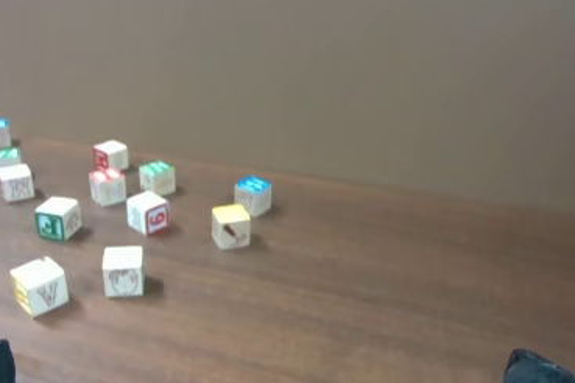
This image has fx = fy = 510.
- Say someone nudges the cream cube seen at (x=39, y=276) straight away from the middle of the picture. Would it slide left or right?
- Left
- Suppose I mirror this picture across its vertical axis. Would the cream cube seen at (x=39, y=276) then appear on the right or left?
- Right
